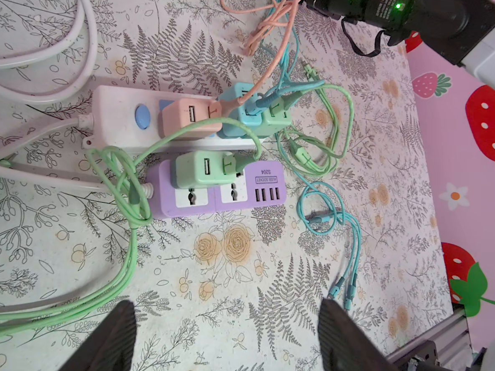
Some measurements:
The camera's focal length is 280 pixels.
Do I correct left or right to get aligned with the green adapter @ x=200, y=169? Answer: Left
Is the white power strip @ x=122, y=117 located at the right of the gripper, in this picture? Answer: No
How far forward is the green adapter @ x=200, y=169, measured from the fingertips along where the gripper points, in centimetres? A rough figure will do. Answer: ~13 centimetres
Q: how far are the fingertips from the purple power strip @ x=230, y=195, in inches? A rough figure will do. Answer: ~8 inches
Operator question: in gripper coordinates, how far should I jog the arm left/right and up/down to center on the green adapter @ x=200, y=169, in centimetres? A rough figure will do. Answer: 2 centimetres to the left, 2 centimetres down
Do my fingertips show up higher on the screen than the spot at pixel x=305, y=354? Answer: Yes
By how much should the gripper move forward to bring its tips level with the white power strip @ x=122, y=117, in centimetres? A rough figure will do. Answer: ~16 centimetres
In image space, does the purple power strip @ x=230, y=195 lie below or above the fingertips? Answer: Above
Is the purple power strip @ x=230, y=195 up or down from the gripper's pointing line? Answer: Down
